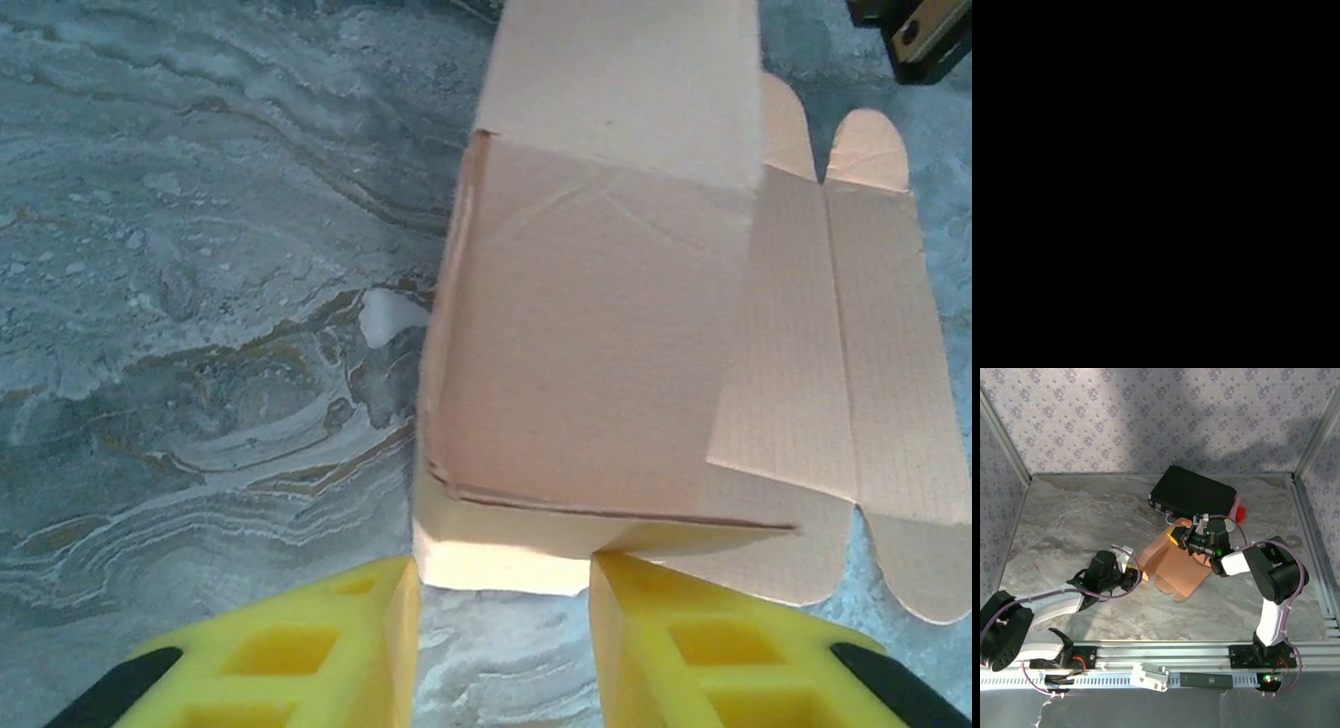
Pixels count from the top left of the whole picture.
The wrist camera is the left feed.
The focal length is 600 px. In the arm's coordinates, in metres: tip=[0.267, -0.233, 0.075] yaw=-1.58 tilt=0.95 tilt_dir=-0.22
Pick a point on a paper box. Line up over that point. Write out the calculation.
Paper box: at (592, 336)
Going straight down, the gripper lands at: (432, 617)
Offset right in the picture ~ 0.003 m
Offset up in the picture ~ 0.028 m
Picture right, in the arm's axes = (cos(yaw), sin(yaw)) = (cos(-1.58), sin(-1.58)) = (-0.009, -1.000)
Picture up, in the arm's axes = (-sin(yaw), cos(yaw)) = (1.000, -0.009)
Move = offset right * picture right + offset up * picture up = 0.003 * (-0.009, -1.000) + 0.028 * (1.000, -0.009) = (0.028, -0.003) m
Target = tip + move = (0.267, -0.233) + (0.028, -0.003) = (0.295, -0.236) m
Distance to move = sqrt(0.028**2 + (-0.003)**2) = 0.028 m
Lined up to begin with (within 0.02 m)? 0.028 >= 0.02, so no
